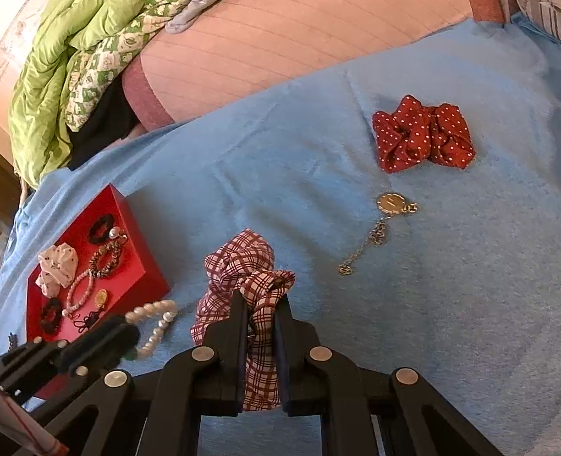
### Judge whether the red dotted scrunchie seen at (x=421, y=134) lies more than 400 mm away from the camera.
No.

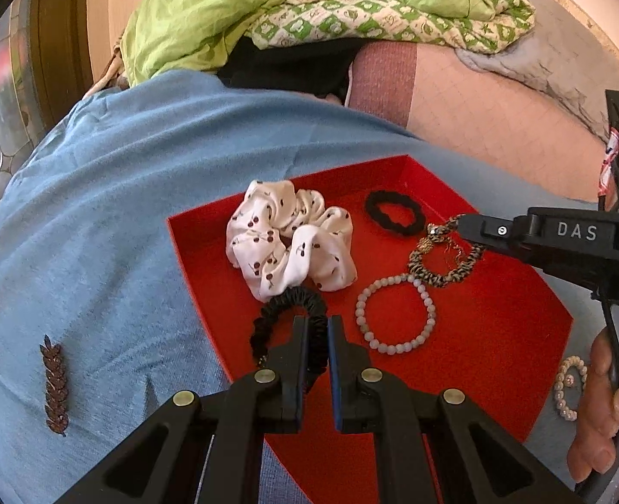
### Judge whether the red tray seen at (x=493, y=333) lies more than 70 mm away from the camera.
Yes.

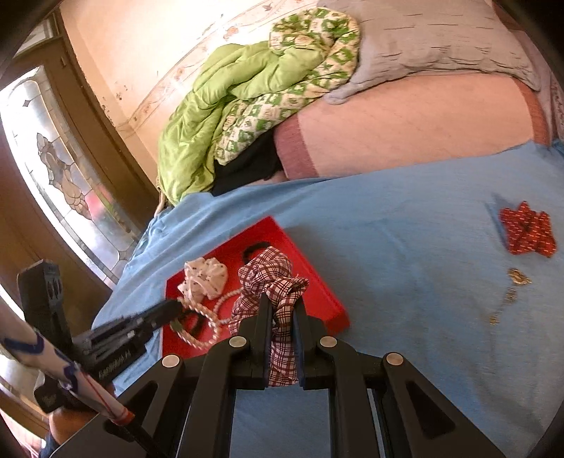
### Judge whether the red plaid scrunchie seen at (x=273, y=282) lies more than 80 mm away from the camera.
Yes.

